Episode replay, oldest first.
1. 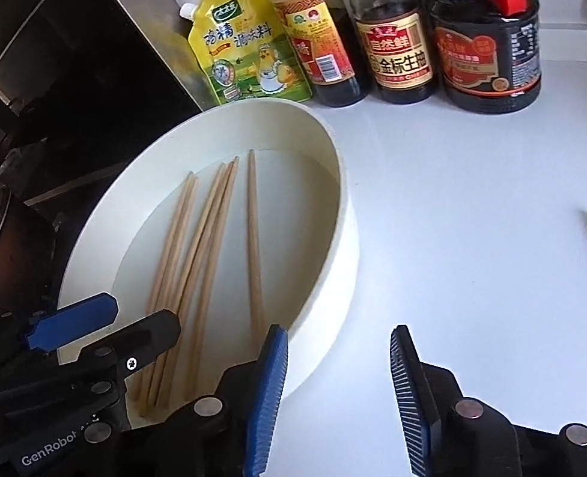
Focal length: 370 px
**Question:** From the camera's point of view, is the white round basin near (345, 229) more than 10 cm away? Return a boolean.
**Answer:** true

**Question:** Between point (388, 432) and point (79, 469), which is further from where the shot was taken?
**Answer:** point (388, 432)

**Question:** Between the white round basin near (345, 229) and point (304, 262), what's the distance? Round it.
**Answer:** 7 cm

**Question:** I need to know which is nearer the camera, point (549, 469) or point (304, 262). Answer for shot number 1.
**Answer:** point (549, 469)

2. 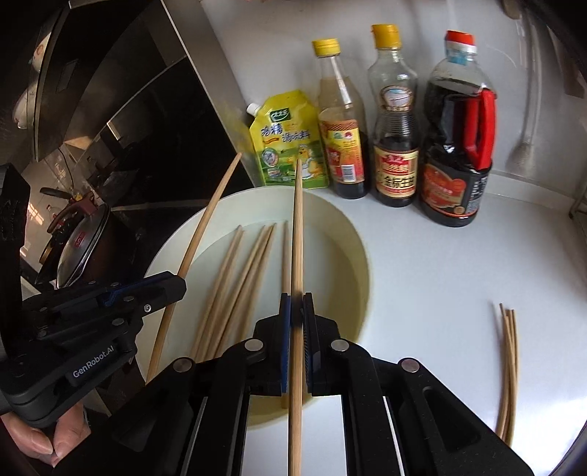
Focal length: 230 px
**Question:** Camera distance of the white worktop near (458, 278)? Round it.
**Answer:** 22 cm

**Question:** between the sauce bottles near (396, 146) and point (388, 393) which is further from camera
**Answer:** the sauce bottles near (396, 146)

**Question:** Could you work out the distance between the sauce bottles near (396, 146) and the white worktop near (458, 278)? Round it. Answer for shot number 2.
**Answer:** 18 cm

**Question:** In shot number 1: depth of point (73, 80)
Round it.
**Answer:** 41 cm

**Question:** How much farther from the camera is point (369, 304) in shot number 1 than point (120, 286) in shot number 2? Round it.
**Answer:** 13 cm

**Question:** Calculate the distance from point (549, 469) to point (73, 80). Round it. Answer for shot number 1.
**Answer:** 57 cm

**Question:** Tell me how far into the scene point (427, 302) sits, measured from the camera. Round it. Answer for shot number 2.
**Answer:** 22 cm

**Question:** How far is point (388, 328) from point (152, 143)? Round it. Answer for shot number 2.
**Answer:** 53 cm

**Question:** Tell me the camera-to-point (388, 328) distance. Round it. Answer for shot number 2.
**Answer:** 22 cm

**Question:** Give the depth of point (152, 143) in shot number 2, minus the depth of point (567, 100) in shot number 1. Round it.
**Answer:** 10 cm

